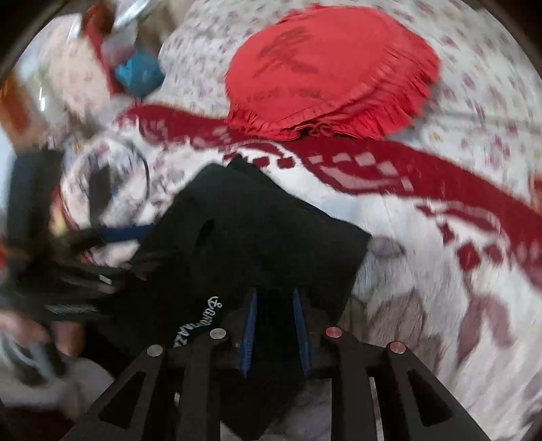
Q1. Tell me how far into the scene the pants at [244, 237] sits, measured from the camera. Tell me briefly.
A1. The pants at [244, 237] is at a depth of 5.7 inches.

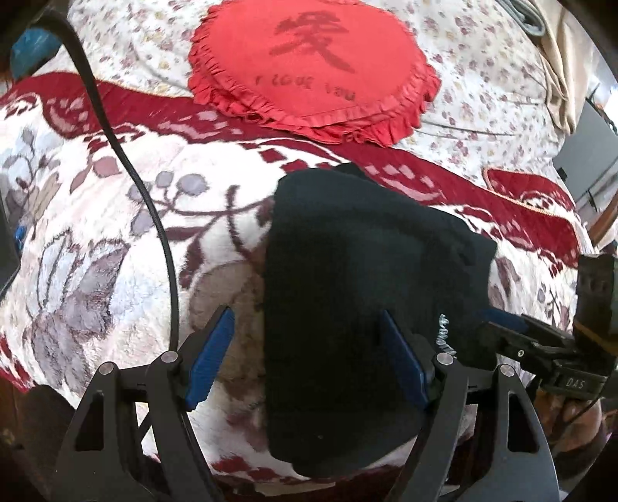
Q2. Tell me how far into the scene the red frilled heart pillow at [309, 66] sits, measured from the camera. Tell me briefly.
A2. The red frilled heart pillow at [309, 66] is at a depth of 9.4 inches.

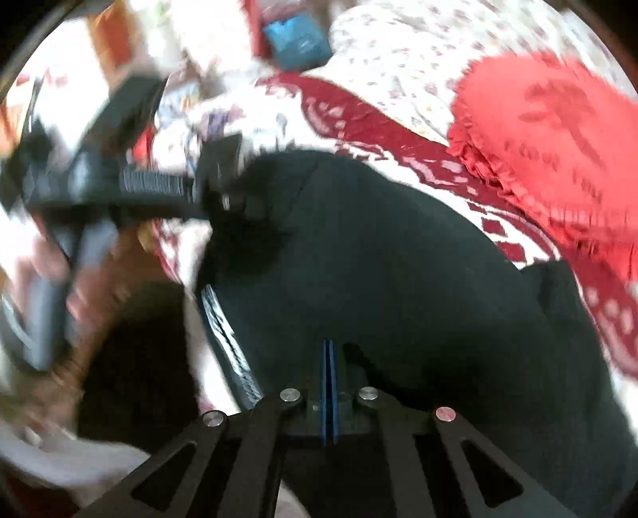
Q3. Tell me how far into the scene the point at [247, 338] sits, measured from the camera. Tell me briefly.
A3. The point at [247, 338] is at a depth of 5.8 inches.

